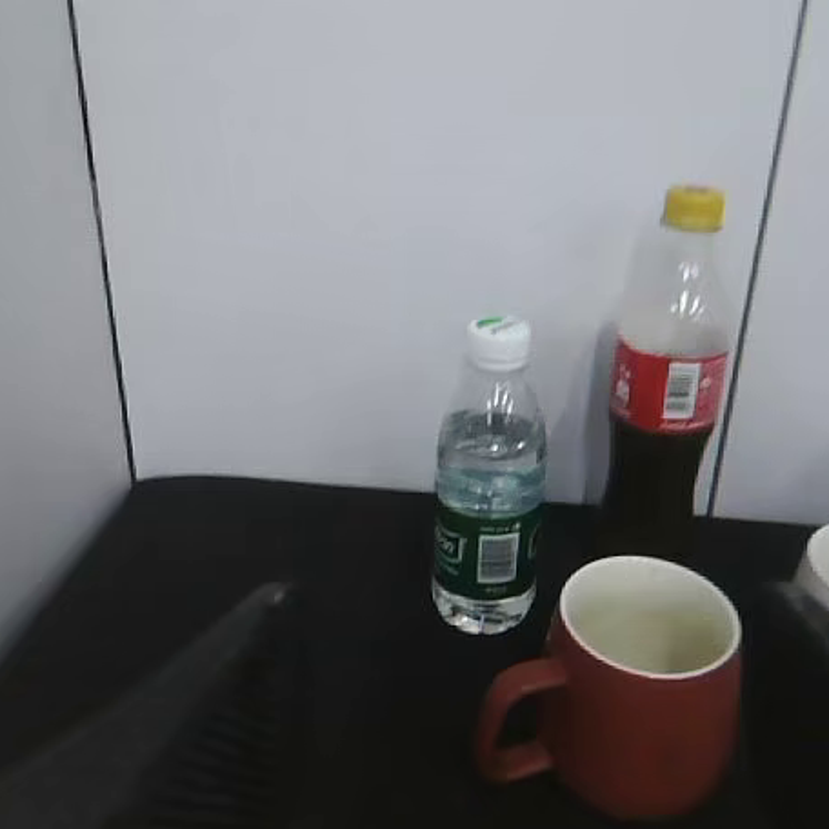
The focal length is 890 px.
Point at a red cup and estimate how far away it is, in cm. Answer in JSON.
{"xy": [639, 677], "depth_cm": 35.4}
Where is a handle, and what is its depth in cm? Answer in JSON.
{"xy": [517, 762], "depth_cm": 39.2}
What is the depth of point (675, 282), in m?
0.470
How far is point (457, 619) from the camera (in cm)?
48.3
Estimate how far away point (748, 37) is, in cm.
48.8
